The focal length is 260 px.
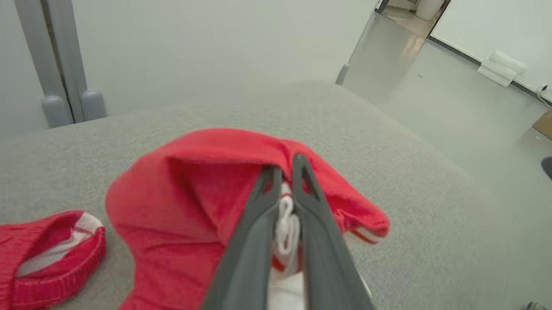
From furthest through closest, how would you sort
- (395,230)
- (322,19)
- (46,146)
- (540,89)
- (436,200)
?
(540,89), (322,19), (436,200), (395,230), (46,146)

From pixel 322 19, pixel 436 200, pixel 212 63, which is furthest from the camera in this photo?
pixel 322 19

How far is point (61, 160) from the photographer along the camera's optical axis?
0.273 metres

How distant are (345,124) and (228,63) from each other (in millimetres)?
379

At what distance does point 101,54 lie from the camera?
0.498 meters

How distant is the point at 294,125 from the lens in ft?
1.522

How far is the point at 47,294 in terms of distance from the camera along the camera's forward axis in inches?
6.73

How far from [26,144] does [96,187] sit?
0.115 metres

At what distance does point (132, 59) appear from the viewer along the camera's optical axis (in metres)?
0.540

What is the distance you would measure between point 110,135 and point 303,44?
27.36 inches

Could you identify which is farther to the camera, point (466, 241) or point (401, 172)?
point (401, 172)

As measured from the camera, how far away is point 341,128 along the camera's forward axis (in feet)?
1.673

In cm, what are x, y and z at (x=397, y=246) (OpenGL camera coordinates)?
(15.5, -11.6, -32.4)

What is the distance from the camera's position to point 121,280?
7.86 inches

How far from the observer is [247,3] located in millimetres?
622

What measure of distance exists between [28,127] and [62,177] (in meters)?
0.372

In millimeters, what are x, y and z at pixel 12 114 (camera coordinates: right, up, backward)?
(-498, 76, -461)

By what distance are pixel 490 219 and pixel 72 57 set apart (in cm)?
81.8

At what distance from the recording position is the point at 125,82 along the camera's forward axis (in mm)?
563

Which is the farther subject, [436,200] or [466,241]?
[436,200]

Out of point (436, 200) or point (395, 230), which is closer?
point (395, 230)

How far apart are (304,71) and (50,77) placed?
0.731m

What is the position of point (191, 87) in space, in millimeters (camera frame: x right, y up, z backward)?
(-227, 182, -679)
